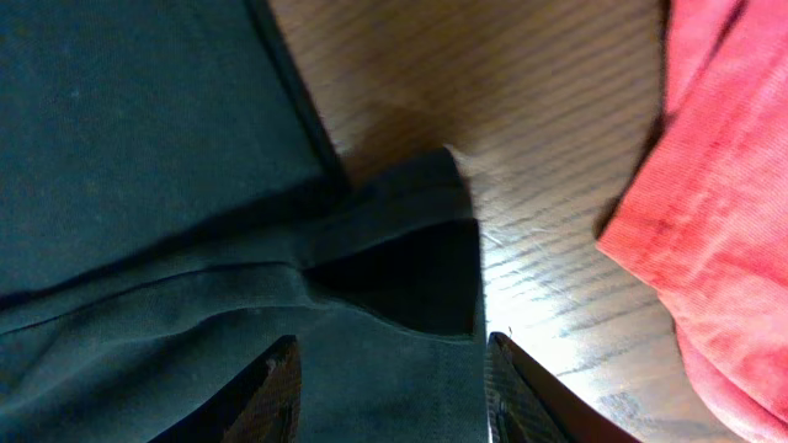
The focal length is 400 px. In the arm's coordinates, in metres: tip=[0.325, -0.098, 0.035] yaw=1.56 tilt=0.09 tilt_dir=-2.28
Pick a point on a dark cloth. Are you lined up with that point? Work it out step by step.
Dark cloth: pixel (195, 246)
Spot straight below the gripper: (399, 285)
Gap right in the image ≈ -0.072 m
Gap up in the image ≈ 0.007 m
Image right, in the arm's axes = (cos(yaw), sin(yaw)) = (cos(1.56), sin(1.56)) = (0.011, 1.000)
Image up, in the arm's axes = (-sin(yaw), cos(yaw)) = (-1.000, 0.011)
Move = gap right * image right + gap up * image up = -0.072 * (0.011, 1.000) + 0.007 * (-1.000, 0.011) = (-0.008, -0.072) m
Target = tip + move = (0.325, -0.098) + (-0.008, -0.072) = (0.317, -0.170) m
Distance to move = sqrt((-0.008)^2 + (-0.072)^2) = 0.072 m
Lined up (within 0.02 m)? 0.072 >= 0.02, so no
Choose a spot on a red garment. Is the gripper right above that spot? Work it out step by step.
Red garment: pixel (696, 234)
Spot straight below the gripper: (399, 285)
Gap right in the image ≈ 0.086 m
Gap up in the image ≈ 0.022 m
Image right, in the arm's axes = (cos(yaw), sin(yaw)) = (cos(1.56), sin(1.56)) = (0.011, 1.000)
Image up, in the arm's axes = (-sin(yaw), cos(yaw)) = (-1.000, 0.011)
Move = gap right * image right + gap up * image up = 0.086 * (0.011, 1.000) + 0.022 * (-1.000, 0.011) = (-0.021, 0.086) m
Target = tip + move = (0.325, -0.098) + (-0.021, 0.086) = (0.304, -0.012) m
Distance to move = sqrt((-0.021)^2 + 0.086^2) = 0.089 m
Lined up (within 0.02 m)? 0.089 >= 0.02, so no
